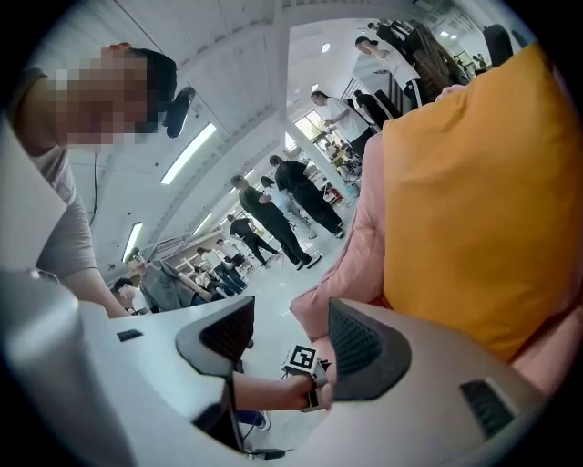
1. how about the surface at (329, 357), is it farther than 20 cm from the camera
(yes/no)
yes
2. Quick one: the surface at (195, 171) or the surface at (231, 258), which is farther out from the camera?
the surface at (231, 258)
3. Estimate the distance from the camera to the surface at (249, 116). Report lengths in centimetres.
240 cm
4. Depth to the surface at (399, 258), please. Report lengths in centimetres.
25 cm
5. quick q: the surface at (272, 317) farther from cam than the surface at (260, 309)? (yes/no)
no
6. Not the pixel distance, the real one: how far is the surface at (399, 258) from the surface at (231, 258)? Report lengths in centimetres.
456 cm
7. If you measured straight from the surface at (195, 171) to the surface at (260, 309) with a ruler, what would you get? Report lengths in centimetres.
324 cm
